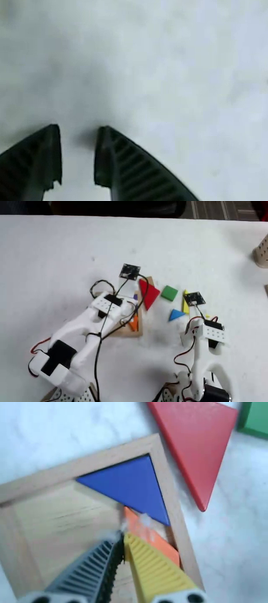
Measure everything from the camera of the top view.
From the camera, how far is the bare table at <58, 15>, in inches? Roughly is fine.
4 inches.
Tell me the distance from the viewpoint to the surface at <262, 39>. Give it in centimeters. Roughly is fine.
Somewhere near 12 centimeters.
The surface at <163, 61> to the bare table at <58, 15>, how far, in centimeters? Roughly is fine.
approx 3 centimeters
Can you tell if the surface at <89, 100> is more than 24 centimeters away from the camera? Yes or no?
no
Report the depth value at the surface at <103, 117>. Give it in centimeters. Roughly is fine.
12 centimeters from the camera.
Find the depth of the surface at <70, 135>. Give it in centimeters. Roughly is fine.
Maybe 12 centimeters.
